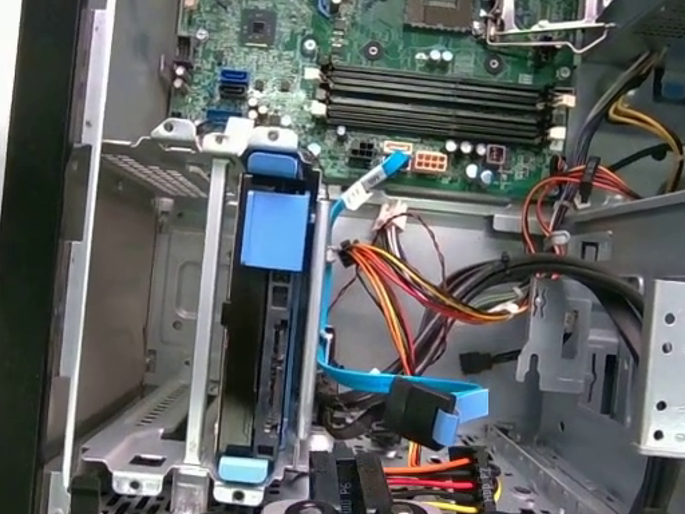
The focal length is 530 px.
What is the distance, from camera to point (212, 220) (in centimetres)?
18.3

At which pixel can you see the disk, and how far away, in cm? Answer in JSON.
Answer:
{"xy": [274, 344], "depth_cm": 18.5}

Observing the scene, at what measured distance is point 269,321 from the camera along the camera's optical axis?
0.606 feet

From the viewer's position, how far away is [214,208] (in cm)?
18.3

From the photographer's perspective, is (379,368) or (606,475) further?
(379,368)

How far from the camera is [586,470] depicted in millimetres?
276

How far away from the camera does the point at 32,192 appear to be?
0.16 m

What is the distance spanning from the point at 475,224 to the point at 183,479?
0.23m

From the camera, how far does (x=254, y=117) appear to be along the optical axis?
309 millimetres

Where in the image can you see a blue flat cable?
[424,404]

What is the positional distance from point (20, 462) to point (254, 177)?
0.12 m

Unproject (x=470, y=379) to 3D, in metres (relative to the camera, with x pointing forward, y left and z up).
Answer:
(0.341, -0.082, -0.079)

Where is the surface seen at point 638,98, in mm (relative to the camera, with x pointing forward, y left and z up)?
(346, -188, 101)

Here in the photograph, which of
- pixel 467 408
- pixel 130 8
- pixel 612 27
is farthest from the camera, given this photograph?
pixel 612 27

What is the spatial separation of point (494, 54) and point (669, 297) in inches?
7.99

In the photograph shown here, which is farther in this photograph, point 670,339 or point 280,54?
point 280,54

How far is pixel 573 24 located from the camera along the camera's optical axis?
313 millimetres

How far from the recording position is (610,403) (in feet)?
1.09

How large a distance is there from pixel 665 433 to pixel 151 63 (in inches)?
11.43
